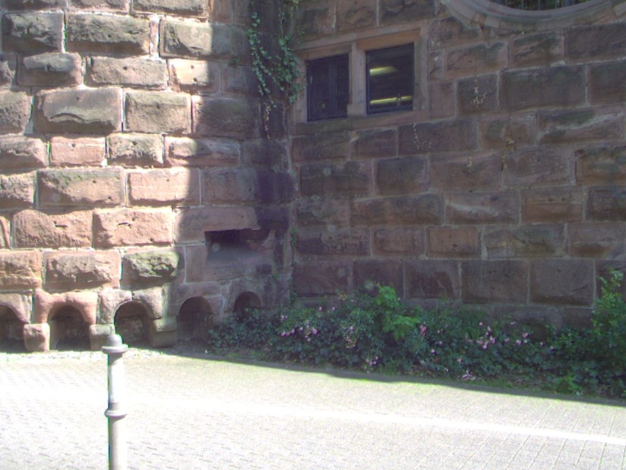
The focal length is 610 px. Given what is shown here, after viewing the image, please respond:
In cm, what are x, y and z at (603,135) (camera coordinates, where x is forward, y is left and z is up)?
(643, -293, 97)

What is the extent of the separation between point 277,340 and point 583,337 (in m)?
3.20

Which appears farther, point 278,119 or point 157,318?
point 278,119

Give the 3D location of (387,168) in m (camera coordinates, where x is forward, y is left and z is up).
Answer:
(7.39, -0.88, 0.76)

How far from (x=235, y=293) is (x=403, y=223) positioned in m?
2.19

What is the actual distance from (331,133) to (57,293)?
3.79 metres

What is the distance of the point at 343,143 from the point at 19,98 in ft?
12.4

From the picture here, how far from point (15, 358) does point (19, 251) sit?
1.12 m

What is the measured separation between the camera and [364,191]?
25.2 feet

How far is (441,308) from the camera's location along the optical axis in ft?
22.0

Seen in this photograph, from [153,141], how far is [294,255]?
2.38 meters

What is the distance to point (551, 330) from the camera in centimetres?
659

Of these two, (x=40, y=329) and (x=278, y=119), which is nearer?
(x=40, y=329)

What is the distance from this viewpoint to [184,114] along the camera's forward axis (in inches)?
278

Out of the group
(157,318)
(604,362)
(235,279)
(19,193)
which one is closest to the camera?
(604,362)

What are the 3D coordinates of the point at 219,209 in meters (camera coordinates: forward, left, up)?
(7.35, 1.13, 0.30)

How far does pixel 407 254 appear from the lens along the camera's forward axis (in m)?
7.42

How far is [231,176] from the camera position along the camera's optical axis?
7365 millimetres

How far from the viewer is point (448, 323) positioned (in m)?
6.47

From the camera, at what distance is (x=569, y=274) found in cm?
658

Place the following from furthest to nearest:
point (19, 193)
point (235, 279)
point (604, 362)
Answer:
point (235, 279) → point (19, 193) → point (604, 362)

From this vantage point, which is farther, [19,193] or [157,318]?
[157,318]

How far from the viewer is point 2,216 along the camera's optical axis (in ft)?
21.5
